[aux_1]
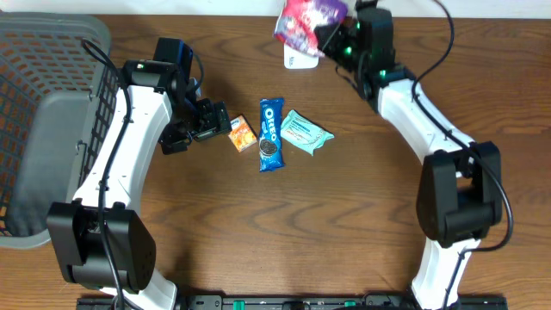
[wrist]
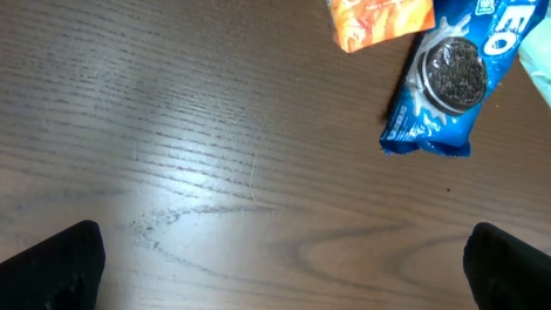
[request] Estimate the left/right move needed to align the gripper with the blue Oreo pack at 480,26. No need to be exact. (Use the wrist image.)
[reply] Right 110 mm
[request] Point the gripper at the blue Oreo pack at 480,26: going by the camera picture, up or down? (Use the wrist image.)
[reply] Up
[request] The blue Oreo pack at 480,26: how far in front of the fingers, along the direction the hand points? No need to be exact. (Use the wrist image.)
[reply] 137 mm
